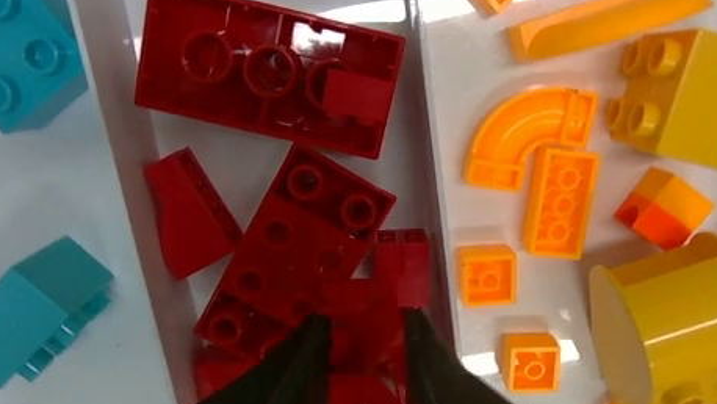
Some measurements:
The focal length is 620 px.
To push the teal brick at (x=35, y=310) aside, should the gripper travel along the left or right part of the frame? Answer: left
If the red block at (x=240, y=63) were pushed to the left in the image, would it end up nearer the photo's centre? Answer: no
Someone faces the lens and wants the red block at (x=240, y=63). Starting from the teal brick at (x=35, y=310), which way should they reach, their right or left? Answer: left
